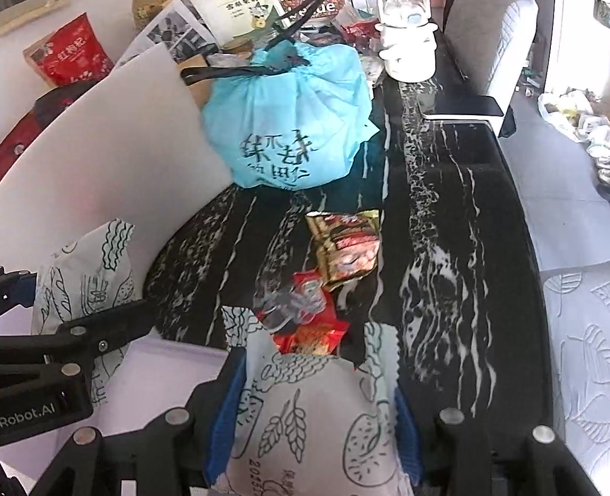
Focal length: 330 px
Find the depth of the point at (532, 98). (Unit: centimeters) Just the number.
150.1

Is the point at (249, 457) nearer to the camera than the point at (459, 307), or the other way round?
point at (249, 457)

In terms of distance from the camera, by what margin does the point at (533, 182) exceed the point at (279, 495)? (Unit: centimeters) Just the number.
112.3

Find how much deeper the point at (374, 136) is than the point at (292, 441) in this image. (Unit: centimeters) Just the number.
38.8

